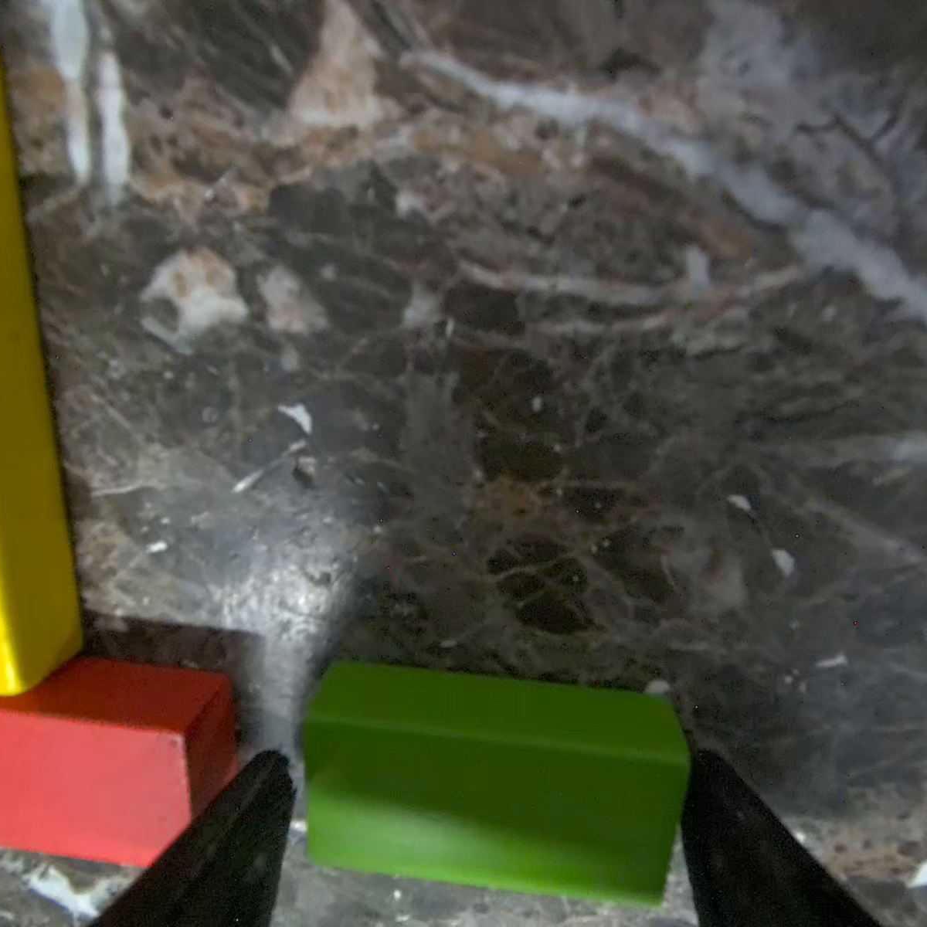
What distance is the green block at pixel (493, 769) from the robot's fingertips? 0.7 in
